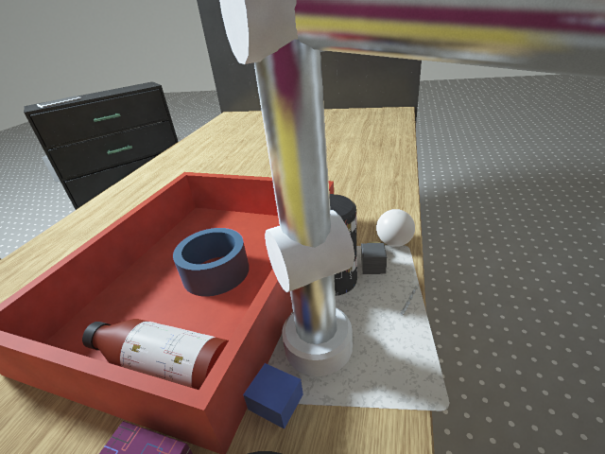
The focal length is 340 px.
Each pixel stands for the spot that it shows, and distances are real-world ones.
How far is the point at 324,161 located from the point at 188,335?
229 millimetres

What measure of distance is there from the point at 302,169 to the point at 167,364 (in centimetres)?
23.3

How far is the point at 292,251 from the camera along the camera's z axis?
28.0 cm

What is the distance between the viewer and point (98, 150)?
4.844ft

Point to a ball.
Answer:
[395,228]

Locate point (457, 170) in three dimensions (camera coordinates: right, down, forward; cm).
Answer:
(95.6, -34.8, 211.9)

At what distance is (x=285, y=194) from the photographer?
0.857 feet

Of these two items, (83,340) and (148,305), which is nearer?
(83,340)

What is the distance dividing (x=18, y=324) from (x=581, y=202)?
216.4cm

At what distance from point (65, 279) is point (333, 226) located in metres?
0.38

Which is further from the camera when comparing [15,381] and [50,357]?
[15,381]

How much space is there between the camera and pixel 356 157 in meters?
0.84

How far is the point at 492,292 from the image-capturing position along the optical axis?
1.26 meters

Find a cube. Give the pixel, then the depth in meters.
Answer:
(373, 258), 0.467 meters

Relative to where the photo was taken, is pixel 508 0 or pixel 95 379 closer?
pixel 508 0

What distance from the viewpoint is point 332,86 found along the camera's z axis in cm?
118.7

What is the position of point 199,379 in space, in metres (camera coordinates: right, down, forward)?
(-0.096, 0.142, 0.319)

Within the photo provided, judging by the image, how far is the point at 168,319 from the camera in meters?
0.45

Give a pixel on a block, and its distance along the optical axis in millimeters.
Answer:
[273,394], 320 millimeters

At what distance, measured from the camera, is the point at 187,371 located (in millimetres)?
324
